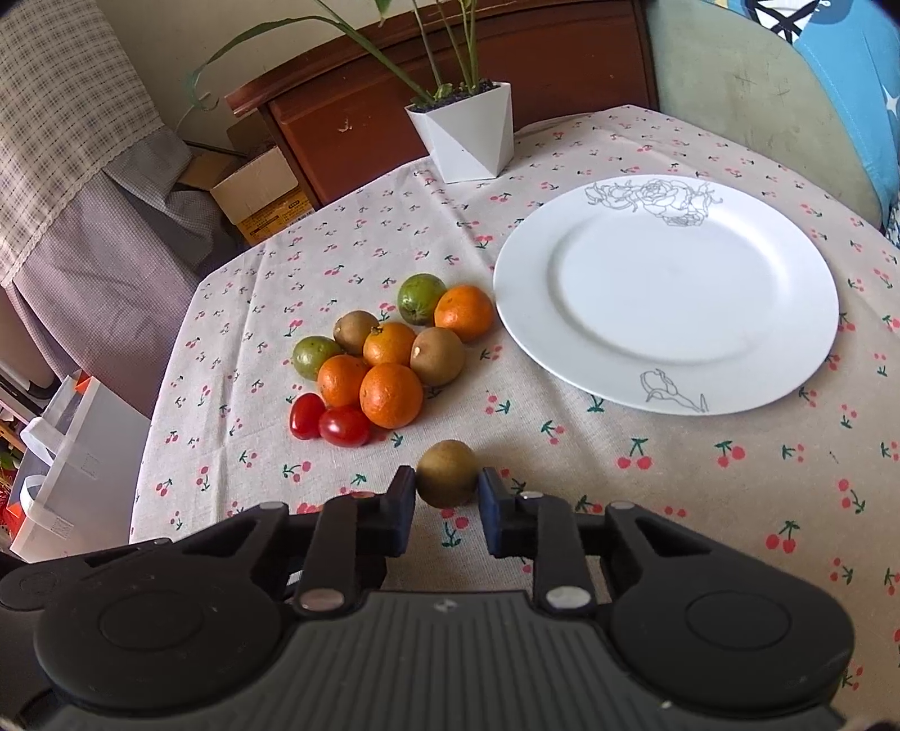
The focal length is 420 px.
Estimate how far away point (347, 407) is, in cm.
21.0
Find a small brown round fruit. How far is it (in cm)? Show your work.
Position in the image: (448, 468)
Endpoints: (447, 440), (447, 507)
Size in pixels = 507 - 440 = 67 px
Actual size ≈ 2.4 cm
Distance from the camera = focal length * actual size / size in pixels = 420 * 2.4 / 67 = 15.0 cm
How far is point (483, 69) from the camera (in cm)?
35.9
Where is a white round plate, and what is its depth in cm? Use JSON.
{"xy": [661, 293], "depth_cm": 20.4}
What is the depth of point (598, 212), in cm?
25.8
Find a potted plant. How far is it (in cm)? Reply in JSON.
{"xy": [464, 125], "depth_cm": 32.0}
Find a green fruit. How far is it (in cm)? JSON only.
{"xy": [314, 348], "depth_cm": 23.4}
